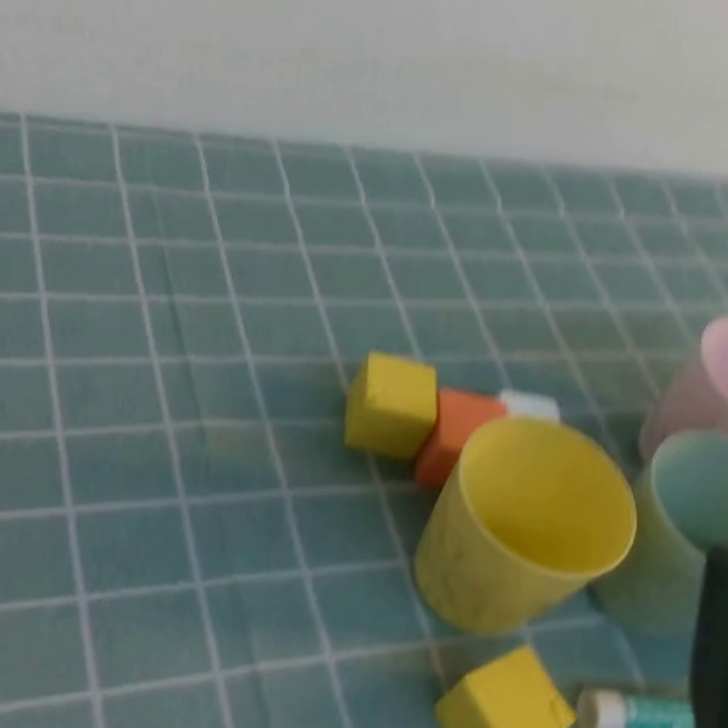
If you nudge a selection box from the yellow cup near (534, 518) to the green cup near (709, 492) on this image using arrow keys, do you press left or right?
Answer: right
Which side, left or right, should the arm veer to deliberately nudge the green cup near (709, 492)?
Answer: right
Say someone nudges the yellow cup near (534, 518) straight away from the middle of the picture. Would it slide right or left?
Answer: right
